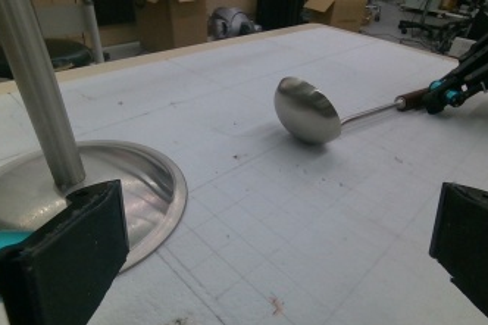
What's the grasp width for the ladle bowl? Roughly is fine. About 7 cm
The leaning pole vs the ladle bowl, which is nearer the lens? The leaning pole
Could you work out the distance between the leaning pole at pixel (38, 94) and the ladle bowl at pixel (307, 111)? Roughly is fine. About 19 cm
